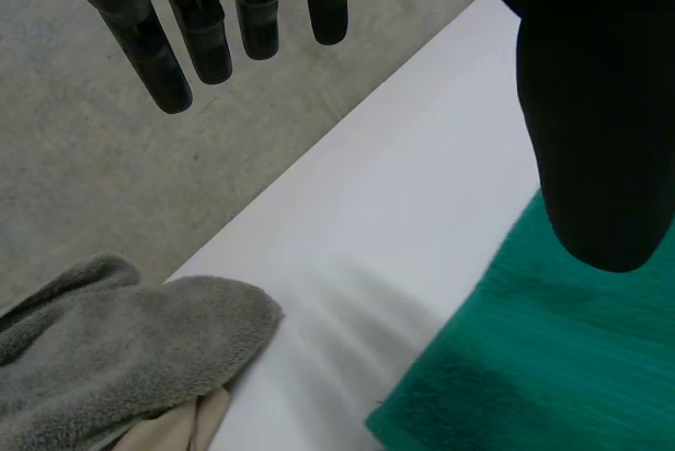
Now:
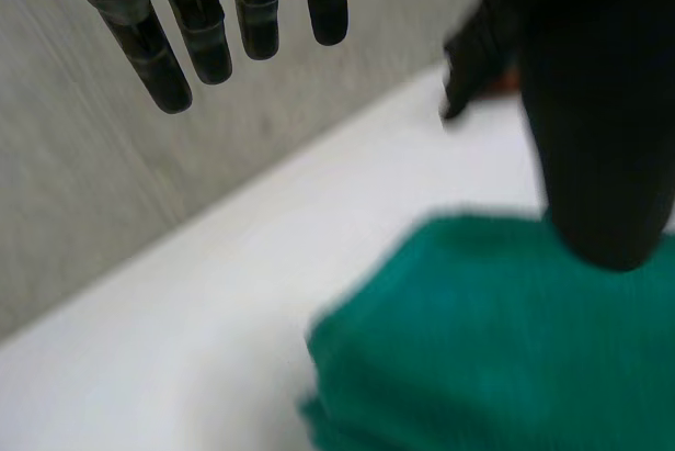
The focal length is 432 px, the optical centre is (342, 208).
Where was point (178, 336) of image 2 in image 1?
[404, 184]
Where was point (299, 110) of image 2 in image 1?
out of view
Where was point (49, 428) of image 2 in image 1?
[313, 268]
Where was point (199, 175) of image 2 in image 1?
[353, 62]
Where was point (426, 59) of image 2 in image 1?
out of view
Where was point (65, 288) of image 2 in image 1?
[255, 181]
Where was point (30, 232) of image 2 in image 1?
[221, 130]
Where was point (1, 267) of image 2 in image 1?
[205, 164]
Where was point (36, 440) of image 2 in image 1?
[307, 276]
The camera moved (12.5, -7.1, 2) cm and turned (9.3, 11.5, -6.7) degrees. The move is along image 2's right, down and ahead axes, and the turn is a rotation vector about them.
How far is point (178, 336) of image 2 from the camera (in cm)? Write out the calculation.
In image 1: (404, 184)
Lens distortion: small
Without the rotation = (404, 184) rotated by (-9.3, -11.5, 6.7) degrees = (315, 257)
Disparity in x = 315 - 178 = 137 px
Pixels from centre = 315 - 342 = -27 px
Depth = (focal length × move right - pixels from centre × move ahead) / disparity = (432 × 12.5 - (-27) × 2) / 137 = (5400 - (-54)) / 137 = 5454 / 137 = 39.8 cm
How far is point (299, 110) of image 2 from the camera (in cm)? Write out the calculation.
In image 1: out of view, so can't triangulate
Depth ≈ 77.3 cm
